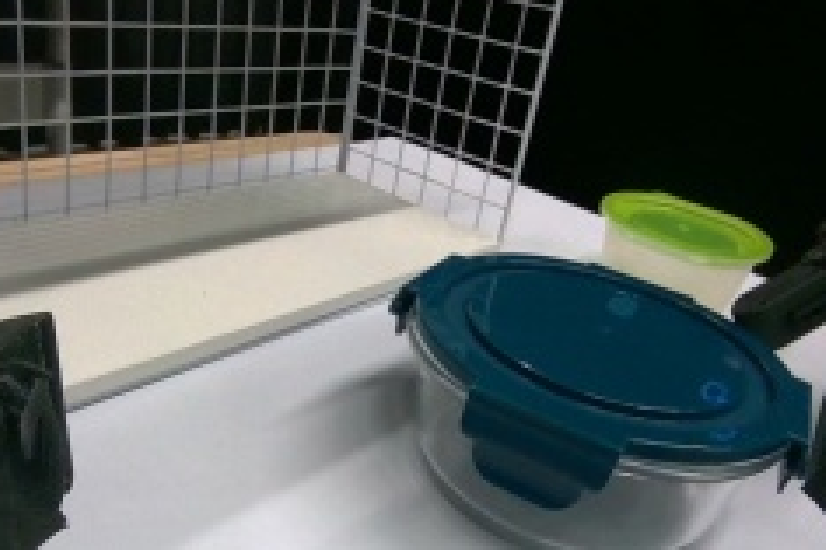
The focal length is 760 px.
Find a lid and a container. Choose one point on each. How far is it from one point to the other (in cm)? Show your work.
Lid: at (610, 380), depth ≈ 26.5 cm
Container: at (680, 243), depth ≈ 44.1 cm
Difference across the image ≈ 11.7 cm
Depth difference = 44.1 - 26.5 = 17.6 cm
Straight-line distance = √(difference across the image² + depth difference²) = √(11.7² + 17.6²) = 21.1 cm
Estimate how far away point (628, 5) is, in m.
1.19
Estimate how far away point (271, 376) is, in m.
0.35
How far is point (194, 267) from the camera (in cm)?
40.7
